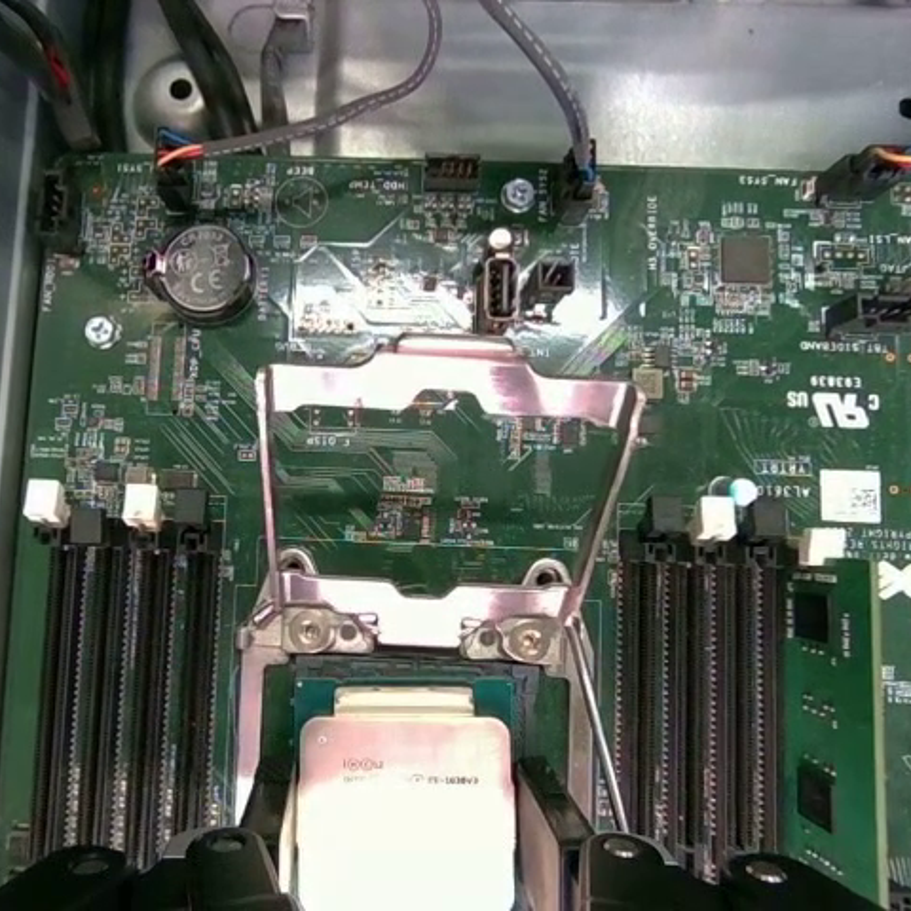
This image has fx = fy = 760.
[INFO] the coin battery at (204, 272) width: 0.023m.
